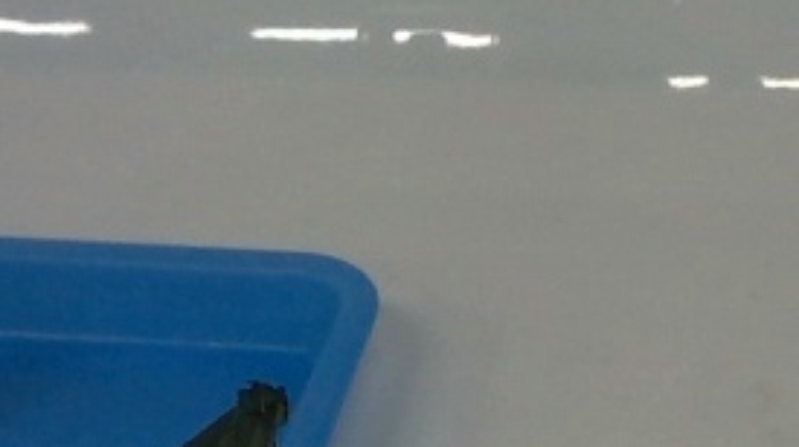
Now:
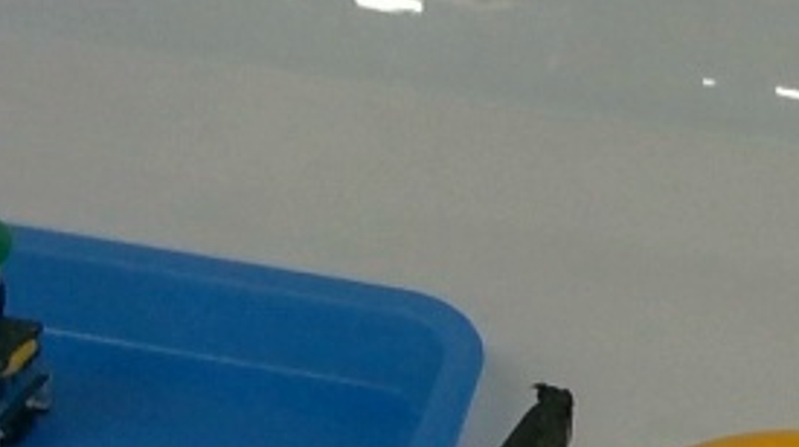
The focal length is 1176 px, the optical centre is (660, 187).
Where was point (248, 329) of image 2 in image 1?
[150, 308]
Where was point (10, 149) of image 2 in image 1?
out of view
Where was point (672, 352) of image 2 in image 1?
[580, 291]
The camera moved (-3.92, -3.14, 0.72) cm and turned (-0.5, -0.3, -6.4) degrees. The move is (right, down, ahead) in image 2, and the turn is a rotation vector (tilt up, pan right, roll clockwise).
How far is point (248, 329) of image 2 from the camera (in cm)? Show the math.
Same point in image 1: (150, 308)
Lens distortion: small
Corrected for the turn = (150, 308) rotated by (0.5, 0.3, 6.4) degrees = (148, 240)
Disparity in x = 148 - 248 = -100 px
Pixels from centre = 148 - 660 = -512 px
Depth = (focal length * move right - pixels from centre * move ahead) / disparity = (1176 * (-3.92) - (-512) * 0.72) / (-100) = (-4609.92 - (-368.64)) / (-100) = -4241.28 / (-100) = 42.4 cm
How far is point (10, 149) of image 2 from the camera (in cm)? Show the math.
Same point in image 1: out of view, so can't triangulate
Estimated depth: about 53.5 cm
